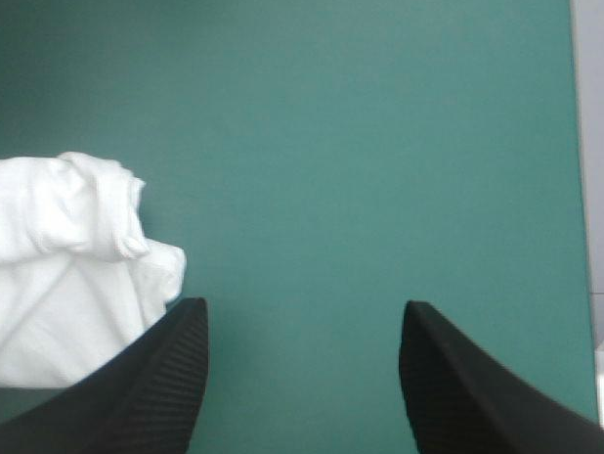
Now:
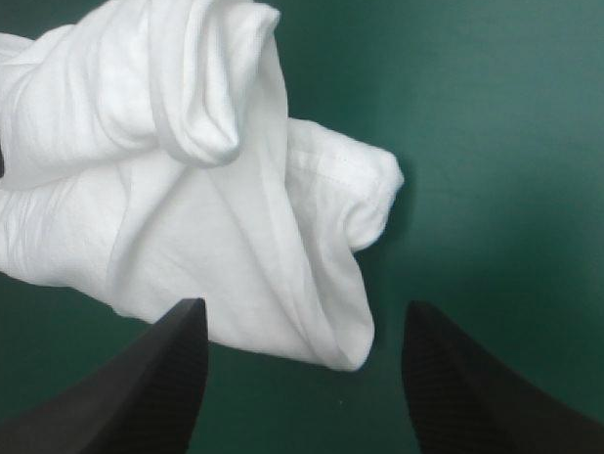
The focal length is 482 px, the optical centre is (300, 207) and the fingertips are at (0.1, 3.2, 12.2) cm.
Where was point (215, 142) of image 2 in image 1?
[140, 248]
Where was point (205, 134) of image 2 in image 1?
[134, 245]
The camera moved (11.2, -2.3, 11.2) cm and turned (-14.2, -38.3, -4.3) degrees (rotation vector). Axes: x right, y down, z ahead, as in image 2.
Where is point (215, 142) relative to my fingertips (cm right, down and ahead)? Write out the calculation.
Same point in image 1: (140, 248)
Lens distortion: small
Corrected for the turn = (140, 248) rotated by (14.2, 38.3, 4.3) degrees = (479, 123)
Parallax in x = 479 − 215 = 264 px
Pixels from centre = 479 − 300 = 179 px
Depth = (focal length × move right − pixels from centre × move ahead) ÷ parallax = (482 × 11.2 − 179 × 11.2) ÷ 264 = (5398.4 − 2004.8) ÷ 264 = 3393.6 ÷ 264 = 12.9 cm
Right of the camera = (x − centre x) × depth ÷ focal length = (215 − 300) × 12.9 ÷ 482 = -2.3 cm
Down from the camera = (y − centre y) × depth ÷ focal length = (142 − 207) × 12.9 ÷ 482 = -1.7 cm
From the fingertips = (right, down, depth) − fingertips = (-2.3, -1.7, 12.9) − (0.1, 3.2, 12.2) = (-2.4, -4.9, 0.7) cm
Between the fingers? no
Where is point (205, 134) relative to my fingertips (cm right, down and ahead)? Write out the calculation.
Same point in image 1: (134, 245)
Lens distortion: small
Corrected for the turn = (134, 245) rotated by (14.2, 38.3, 4.3) degrees = (473, 120)
Parallax in x = 473 − 205 = 268 px
Pixels from centre = 473 − 300 = 173 px
Depth = (focal length × move right − pixels from centre × move ahead) ÷ parallax = (482 × 11.2 − 173 × 11.2) ÷ 268 = (5398.4 − 1937.6) ÷ 268 = 3460.8 ÷ 268 = 12.9 cm
Right of the camera = (x − centre x) × depth ÷ focal length = (205 − 300) × 12.9 ÷ 482 = -2.5 cm
Down from the camera = (y − centre y) × depth ÷ focal length = (134 − 207) × 12.9 ÷ 482 = -2.0 cm
From the fingertips = (right, down, depth) − fingertips = (-2.5, -2.0, 12.9) − (0.1, 3.2, 12.2) = (-2.6, -5.2, 0.7) cm
Between the fingers? no
